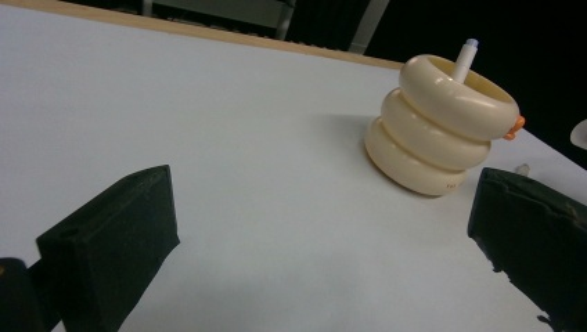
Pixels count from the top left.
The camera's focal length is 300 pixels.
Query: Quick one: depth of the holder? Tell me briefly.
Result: Relative to the camera, the holder sits at a depth of 239 mm.
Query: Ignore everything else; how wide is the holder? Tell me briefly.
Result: For the holder, the width is 95 mm.
